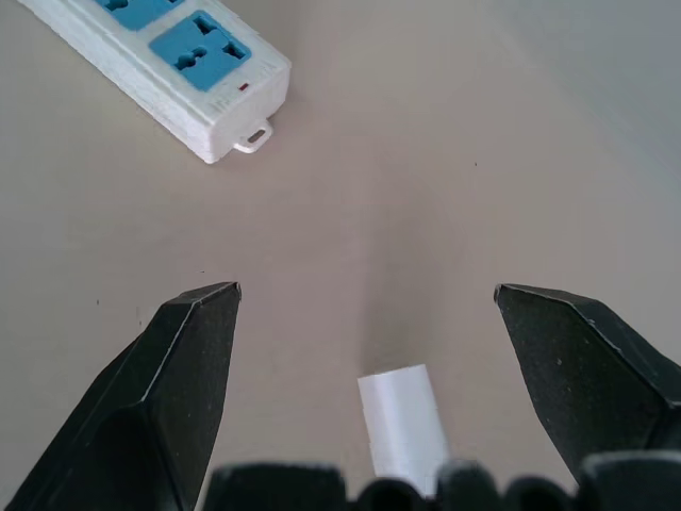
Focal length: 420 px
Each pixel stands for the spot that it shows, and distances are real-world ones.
> What's the as-the-crow-flies distance from point (582, 341) to point (193, 190)? Roughly is fine.
Roughly 18 centimetres
> Can you tell how far point (196, 120) is from the camera? Roughly is fine.
Roughly 18 centimetres
> Distance of point (149, 29) from the lens? Roughly is fine.
Roughly 19 centimetres
> Point (337, 380) — depth? Roughly is fine.
Roughly 19 centimetres
